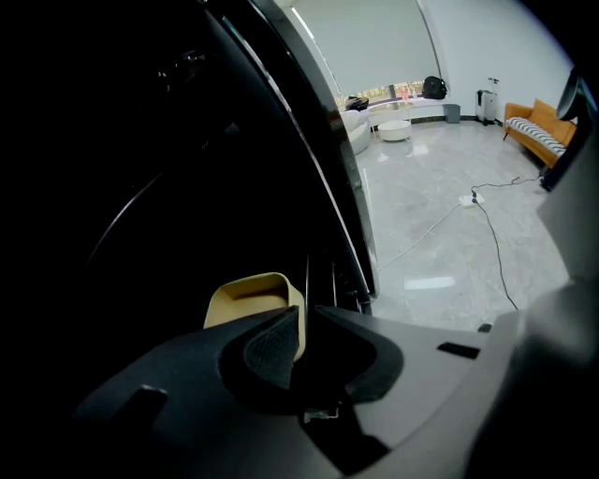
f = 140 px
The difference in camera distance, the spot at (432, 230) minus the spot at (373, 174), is -0.578 m.
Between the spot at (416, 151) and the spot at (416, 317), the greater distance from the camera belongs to the spot at (416, 151).
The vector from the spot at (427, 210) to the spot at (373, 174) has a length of 0.699 m.
